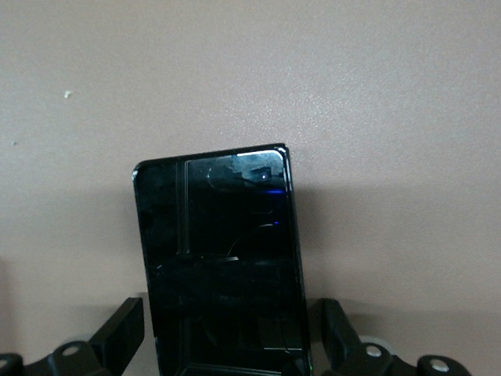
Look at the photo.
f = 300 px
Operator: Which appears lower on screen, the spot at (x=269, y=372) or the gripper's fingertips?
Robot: the spot at (x=269, y=372)
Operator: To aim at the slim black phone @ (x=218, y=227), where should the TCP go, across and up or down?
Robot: left by 0.4 cm / up by 5.1 cm
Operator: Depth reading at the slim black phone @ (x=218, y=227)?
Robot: 12.5 cm
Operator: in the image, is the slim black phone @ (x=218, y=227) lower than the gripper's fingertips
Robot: no
